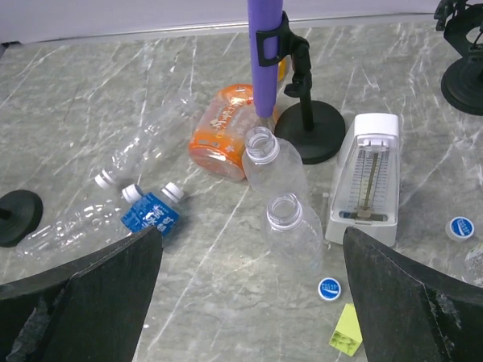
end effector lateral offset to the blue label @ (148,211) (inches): left: 6.5
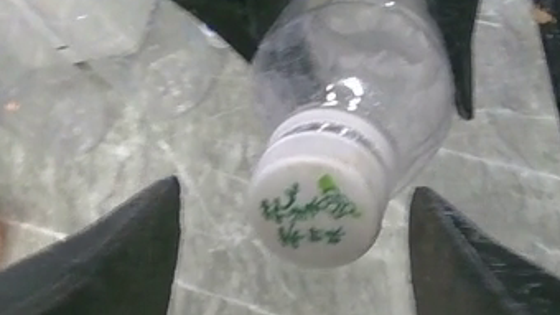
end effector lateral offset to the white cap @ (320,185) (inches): right: 0.2
